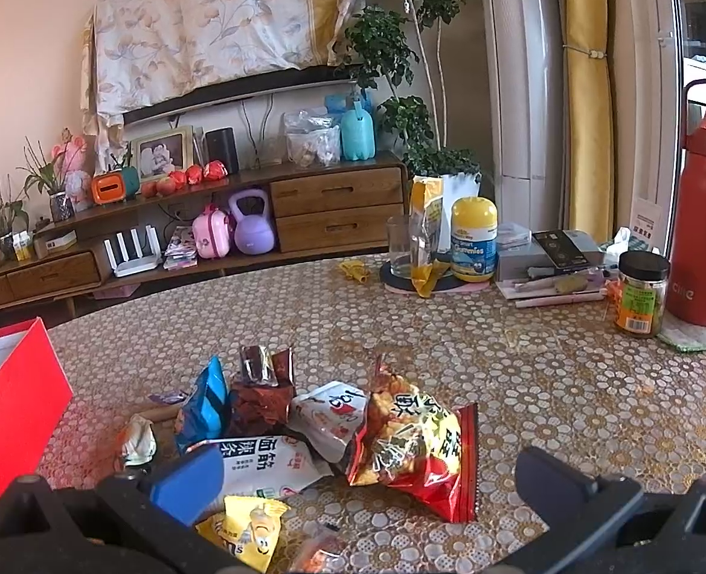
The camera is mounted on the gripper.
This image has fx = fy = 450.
**Question:** Is pixel (500, 152) in excess of 0.9 m from the lens? (yes/no)
**Answer:** Yes.

**Question:** the depth at pixel (535, 138), in meters? A rough figure will do.
**Answer:** 1.5 m.

**Question:** In this image, which is closer: pixel (227, 48) or pixel (498, 322)?
**Answer:** Pixel (498, 322).

**Question:** What's the z-distance of pixel (49, 428) from the camera, in meters? A rough figure will do.
**Answer:** 0.4 m.

**Question:** From where this photo was taken, how far away is pixel (170, 189), in meters? A rough figure will do.
**Answer:** 1.7 m.

